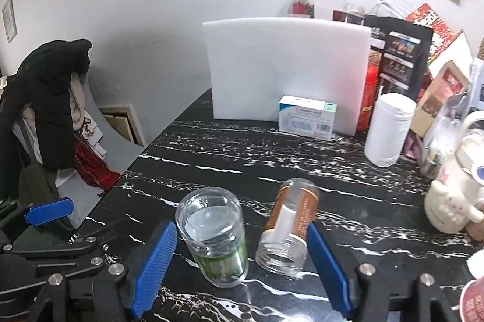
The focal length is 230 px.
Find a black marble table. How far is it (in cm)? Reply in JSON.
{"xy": [352, 173], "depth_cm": 39.1}
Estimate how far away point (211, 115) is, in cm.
60.5
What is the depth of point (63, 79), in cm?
61.5
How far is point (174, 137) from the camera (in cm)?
53.6
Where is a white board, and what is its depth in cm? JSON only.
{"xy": [286, 70], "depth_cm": 44.9}
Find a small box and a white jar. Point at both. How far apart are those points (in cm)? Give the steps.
Small box: pixel (307, 117), depth ≈ 46.1 cm
White jar: pixel (389, 129), depth ≈ 34.6 cm
Gap in the image plane ≈ 13.4 cm
Depth gap = 46.1 - 34.6 = 11.5 cm
Distance = √(gap in the image plane² + depth gap²) = √(13.4² + 11.5²) = 17.7 cm
